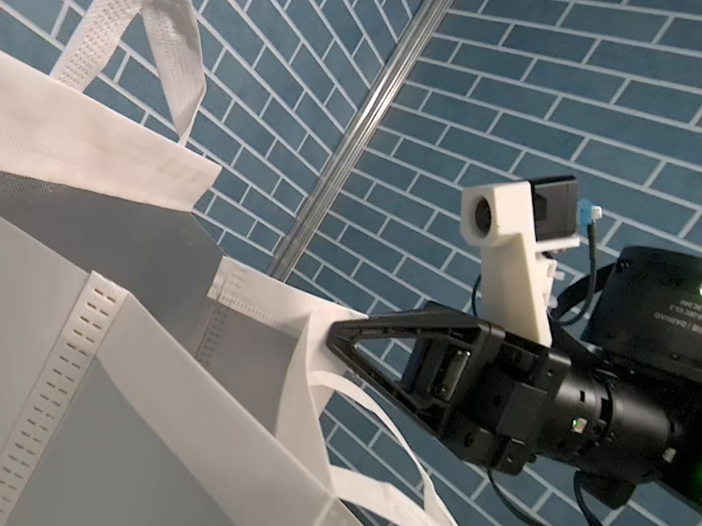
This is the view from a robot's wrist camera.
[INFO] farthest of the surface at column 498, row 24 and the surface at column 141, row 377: surface at column 498, row 24
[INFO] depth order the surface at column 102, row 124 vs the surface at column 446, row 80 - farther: surface at column 446, row 80
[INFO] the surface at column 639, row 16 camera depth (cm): 90.3
